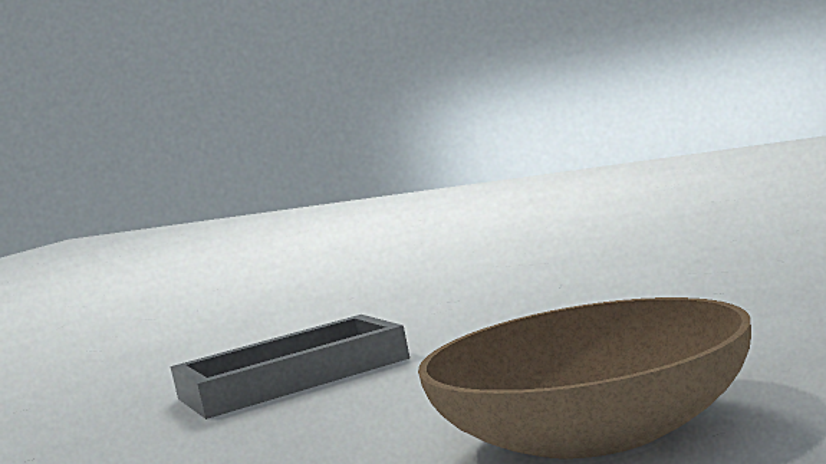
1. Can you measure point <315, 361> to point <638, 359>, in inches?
5
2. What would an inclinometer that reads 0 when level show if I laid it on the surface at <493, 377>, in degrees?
49
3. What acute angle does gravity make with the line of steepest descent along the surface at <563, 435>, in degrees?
42
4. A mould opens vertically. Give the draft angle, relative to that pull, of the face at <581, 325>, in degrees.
16
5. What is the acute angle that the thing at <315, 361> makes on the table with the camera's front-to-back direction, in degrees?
67
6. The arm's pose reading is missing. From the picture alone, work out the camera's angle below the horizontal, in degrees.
7
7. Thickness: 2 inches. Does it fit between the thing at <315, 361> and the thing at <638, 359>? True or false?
True
